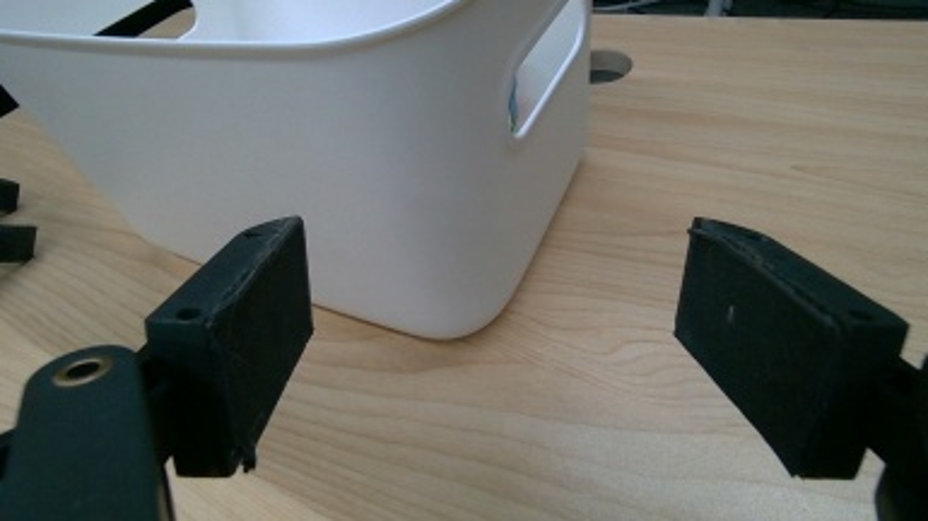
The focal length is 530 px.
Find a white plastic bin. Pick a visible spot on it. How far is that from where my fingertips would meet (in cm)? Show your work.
Where the fingertips would meet: at (493, 262), depth ≈ 11.2 cm
White plastic bin: at (316, 109), depth ≈ 14.4 cm
Forward = object depth - fingertip depth = 14.4 - 11.2 = 3.2 cm
Right of the fingertips ≈ -4.6 cm
Down from the fingertips ≈ -4.0 cm
Total distance = √(forward² + right² + down²) = √(3.2² + (-4.6)² + (-4.0)²) = 6.9 cm
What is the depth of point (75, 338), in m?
0.28
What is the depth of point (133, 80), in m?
0.17
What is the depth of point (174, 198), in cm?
23.6
